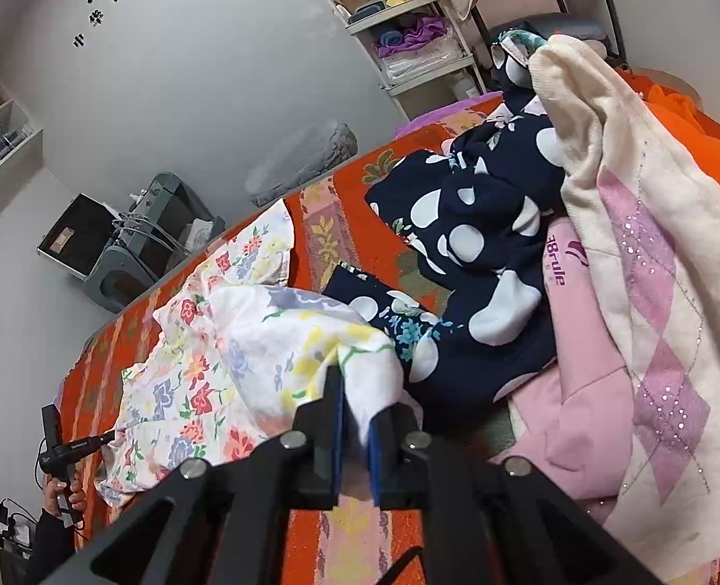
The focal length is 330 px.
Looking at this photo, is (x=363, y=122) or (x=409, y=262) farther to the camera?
(x=363, y=122)

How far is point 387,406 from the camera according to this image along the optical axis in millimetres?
97

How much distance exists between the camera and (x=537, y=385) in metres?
0.171

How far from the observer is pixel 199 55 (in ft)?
2.698

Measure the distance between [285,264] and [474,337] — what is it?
29.1cm

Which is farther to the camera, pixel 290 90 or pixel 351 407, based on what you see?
pixel 290 90

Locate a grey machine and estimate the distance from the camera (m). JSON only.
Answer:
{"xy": [149, 235], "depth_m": 0.902}

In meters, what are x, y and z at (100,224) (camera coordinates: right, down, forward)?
(-1.108, -0.291, 1.039)

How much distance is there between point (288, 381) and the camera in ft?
0.412

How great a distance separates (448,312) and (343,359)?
114 millimetres

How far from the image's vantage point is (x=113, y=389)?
0.559m

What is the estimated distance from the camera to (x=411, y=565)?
0.533ft

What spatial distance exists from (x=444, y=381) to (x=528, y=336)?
0.061m

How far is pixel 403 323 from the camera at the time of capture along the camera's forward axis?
262 mm

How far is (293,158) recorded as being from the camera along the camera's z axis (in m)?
0.806

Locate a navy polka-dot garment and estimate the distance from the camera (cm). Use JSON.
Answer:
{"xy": [477, 246], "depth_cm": 20.9}

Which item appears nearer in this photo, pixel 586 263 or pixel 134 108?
pixel 586 263

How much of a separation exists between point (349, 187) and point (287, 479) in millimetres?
415

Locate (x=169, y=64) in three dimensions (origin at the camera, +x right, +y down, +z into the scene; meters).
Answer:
(-0.693, -0.843, 0.815)
